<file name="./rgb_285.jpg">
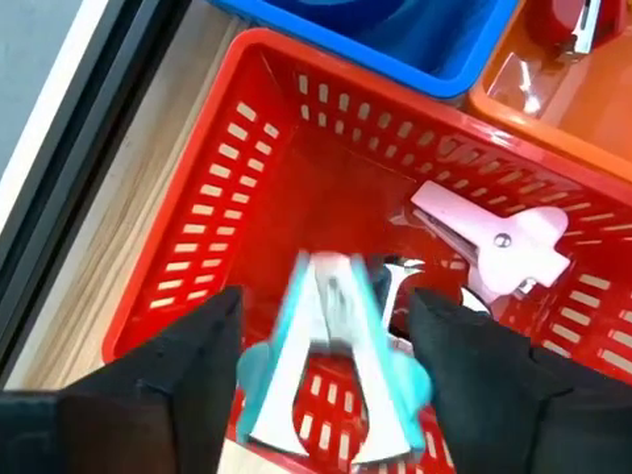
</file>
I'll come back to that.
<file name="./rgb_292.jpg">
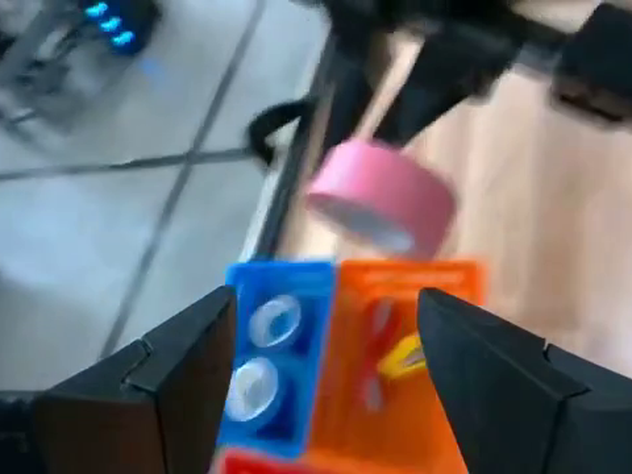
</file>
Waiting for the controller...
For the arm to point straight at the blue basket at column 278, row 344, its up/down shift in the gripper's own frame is 15.4 cm down.
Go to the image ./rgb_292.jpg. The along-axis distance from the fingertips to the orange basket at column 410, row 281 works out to 21.3 cm.
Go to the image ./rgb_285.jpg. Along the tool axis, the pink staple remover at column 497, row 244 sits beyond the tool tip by 2.7 cm.
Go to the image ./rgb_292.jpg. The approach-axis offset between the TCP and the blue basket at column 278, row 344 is 21.9 cm.
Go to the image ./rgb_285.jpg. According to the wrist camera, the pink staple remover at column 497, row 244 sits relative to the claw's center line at 0.9 cm up.
